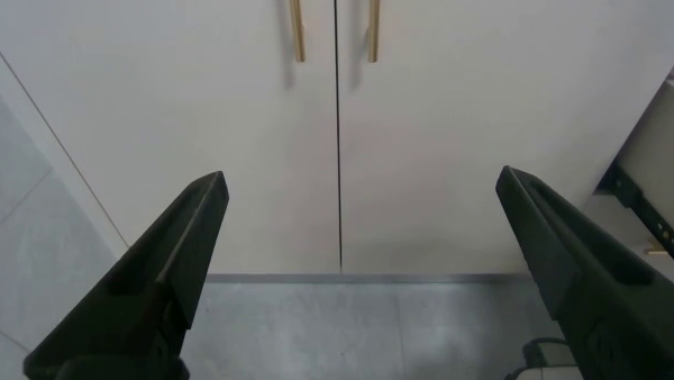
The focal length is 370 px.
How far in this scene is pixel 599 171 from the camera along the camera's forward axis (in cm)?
55.3

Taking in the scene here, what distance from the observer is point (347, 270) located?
74.4cm

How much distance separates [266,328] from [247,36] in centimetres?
62.2

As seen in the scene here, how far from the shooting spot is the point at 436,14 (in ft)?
1.304

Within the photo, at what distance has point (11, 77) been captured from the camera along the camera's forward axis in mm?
452

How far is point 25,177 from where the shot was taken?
510 mm

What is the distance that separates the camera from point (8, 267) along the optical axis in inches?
19.09

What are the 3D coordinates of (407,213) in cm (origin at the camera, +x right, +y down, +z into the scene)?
(11.8, 4.0, 62.1)

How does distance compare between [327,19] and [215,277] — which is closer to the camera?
[327,19]

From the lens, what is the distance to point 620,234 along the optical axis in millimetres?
655

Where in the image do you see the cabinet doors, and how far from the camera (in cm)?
(451, 137), 51.2 cm

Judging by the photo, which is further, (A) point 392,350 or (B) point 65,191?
(A) point 392,350

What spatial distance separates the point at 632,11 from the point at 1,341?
2.835 feet

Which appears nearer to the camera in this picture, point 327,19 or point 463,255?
point 327,19

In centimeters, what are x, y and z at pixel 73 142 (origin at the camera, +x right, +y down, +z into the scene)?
(-37.8, -6.8, 52.0)

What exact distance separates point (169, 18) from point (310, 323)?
64.9cm

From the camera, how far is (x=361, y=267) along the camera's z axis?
737 millimetres

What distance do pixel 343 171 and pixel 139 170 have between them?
1.018 ft
